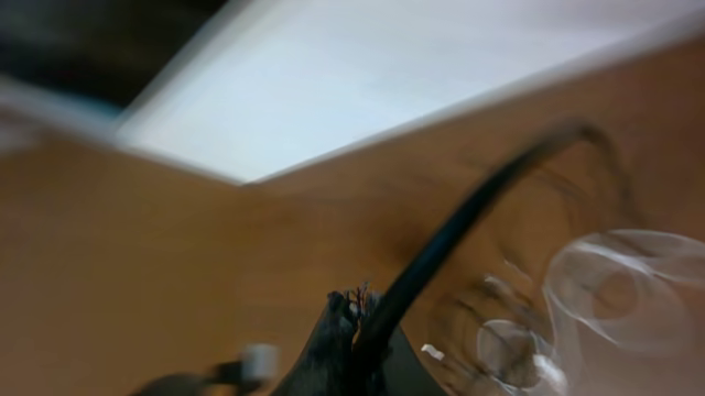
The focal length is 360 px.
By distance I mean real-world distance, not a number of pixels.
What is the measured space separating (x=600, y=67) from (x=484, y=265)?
0.336 meters

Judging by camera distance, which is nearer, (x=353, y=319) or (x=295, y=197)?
(x=353, y=319)

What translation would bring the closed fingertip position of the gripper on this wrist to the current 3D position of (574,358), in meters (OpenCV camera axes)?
(0.283, 0.169, 0.350)

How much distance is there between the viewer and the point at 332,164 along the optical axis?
34.56 inches

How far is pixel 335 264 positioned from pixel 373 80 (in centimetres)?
39.5

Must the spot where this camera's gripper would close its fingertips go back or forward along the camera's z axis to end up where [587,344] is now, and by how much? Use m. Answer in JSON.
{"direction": "forward", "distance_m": 0.344}

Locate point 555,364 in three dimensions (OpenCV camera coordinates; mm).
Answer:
(266, 217, 456)

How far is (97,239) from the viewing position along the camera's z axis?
0.832m

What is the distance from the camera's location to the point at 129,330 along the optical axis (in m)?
0.846

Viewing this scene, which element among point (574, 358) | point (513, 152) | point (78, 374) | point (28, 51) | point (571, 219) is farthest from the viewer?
point (78, 374)

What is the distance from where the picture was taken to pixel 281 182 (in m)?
1.013

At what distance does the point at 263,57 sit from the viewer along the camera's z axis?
556 millimetres

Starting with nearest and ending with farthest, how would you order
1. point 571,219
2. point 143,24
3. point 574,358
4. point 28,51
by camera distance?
point 574,358 → point 571,219 → point 143,24 → point 28,51

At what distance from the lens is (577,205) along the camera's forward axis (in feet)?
1.595

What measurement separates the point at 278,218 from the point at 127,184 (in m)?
0.384

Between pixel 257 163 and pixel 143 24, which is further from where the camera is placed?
pixel 257 163

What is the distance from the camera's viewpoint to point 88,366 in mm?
784

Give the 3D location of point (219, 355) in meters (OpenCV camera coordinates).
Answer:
(-0.354, 0.437, 0.972)

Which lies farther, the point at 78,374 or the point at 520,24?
the point at 78,374

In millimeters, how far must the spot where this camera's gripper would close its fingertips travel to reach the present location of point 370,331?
26

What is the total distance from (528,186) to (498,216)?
6.2 cm

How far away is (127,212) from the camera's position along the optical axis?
0.883 meters

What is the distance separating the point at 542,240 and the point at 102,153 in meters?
0.960

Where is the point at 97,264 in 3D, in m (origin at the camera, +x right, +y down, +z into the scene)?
(-0.586, 0.160, 0.825)

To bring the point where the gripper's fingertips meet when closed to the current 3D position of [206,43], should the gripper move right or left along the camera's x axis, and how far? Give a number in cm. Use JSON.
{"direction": "left", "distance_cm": 23.0}

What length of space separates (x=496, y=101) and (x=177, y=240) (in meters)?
0.839

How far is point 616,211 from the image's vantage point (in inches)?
17.91
